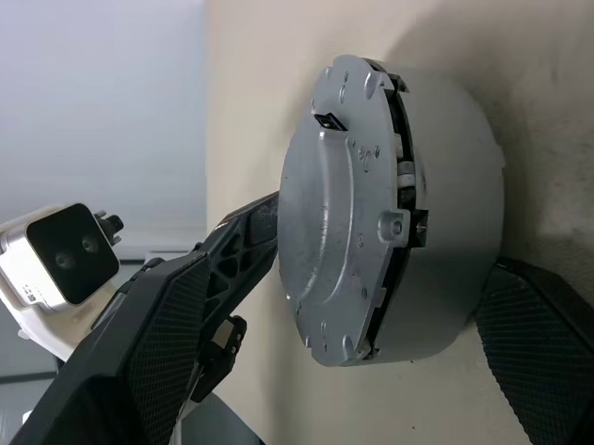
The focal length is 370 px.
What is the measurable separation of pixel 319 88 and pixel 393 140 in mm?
46

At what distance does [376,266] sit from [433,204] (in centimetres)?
1.7

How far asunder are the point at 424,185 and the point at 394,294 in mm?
24

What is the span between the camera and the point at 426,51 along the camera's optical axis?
0.118 m

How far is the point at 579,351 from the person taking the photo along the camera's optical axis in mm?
62

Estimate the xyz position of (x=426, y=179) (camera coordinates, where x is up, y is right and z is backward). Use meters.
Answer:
(0.009, 0.026, -0.073)

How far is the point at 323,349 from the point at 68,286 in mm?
112

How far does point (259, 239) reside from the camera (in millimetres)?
153

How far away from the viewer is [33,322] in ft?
0.481

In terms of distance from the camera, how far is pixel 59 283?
0.476 ft

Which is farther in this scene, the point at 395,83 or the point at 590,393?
the point at 395,83

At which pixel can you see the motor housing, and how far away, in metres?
(445,211), 0.075 metres

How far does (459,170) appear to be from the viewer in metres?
0.076

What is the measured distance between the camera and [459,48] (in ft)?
0.343

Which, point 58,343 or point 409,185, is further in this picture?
point 58,343

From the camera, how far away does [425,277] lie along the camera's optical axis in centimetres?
7.8

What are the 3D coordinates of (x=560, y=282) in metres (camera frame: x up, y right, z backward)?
(-0.012, 0.055, -0.077)
